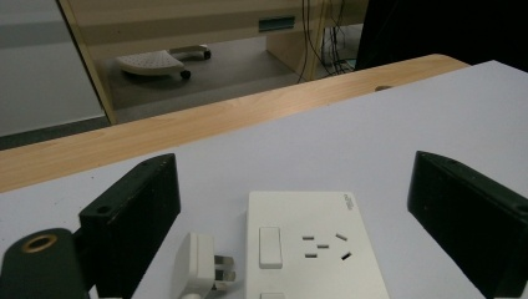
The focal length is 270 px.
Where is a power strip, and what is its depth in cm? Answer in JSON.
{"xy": [310, 257], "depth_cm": 17.5}
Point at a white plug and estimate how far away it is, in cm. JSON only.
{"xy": [198, 278], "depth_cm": 15.3}
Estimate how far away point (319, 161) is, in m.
0.279
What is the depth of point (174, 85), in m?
1.584
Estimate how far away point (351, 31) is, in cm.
205.9
